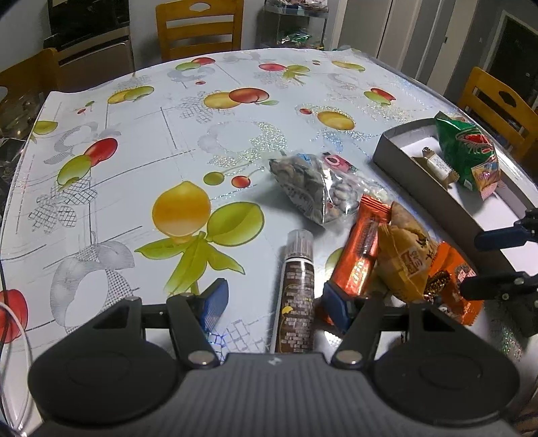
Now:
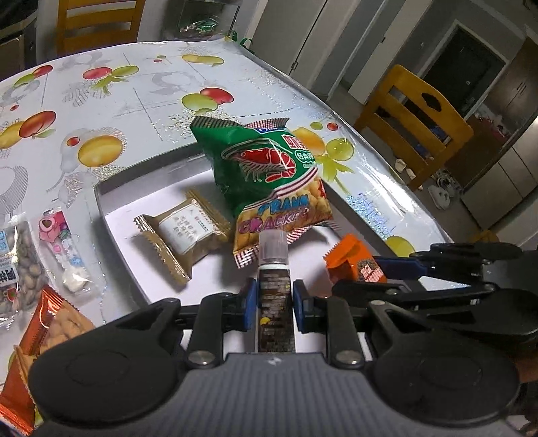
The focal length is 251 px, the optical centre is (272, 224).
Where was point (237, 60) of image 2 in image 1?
[373, 67]
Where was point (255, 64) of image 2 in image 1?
[390, 72]
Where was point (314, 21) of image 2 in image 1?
[384, 27]
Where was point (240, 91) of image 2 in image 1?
[394, 92]
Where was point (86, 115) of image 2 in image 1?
[300, 95]
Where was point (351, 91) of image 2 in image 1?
hidden
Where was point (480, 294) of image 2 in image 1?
on the gripper
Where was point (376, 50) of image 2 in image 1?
[442, 51]
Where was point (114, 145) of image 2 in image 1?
[345, 118]
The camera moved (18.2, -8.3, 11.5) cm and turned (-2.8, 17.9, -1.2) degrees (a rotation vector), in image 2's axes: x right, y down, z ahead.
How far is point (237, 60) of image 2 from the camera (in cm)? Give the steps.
In image 1: (373, 67)
Lens distortion: too large to triangulate
Depth ≈ 45.4 cm
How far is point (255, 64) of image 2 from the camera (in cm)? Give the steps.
In image 1: (390, 72)
Lens distortion: too large to triangulate
Depth ≈ 44.9 cm
